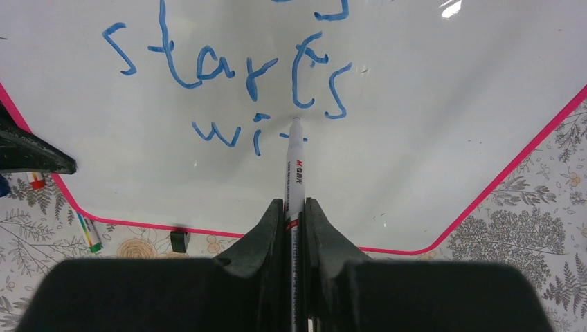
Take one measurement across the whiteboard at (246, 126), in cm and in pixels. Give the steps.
Physical size ≈ 35.4 cm
Opposite edges: (21, 126), (553, 126)
Size in the image = 553 - 21 = 532 px
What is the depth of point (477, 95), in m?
0.18
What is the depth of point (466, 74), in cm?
16.8
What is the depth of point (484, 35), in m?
0.15
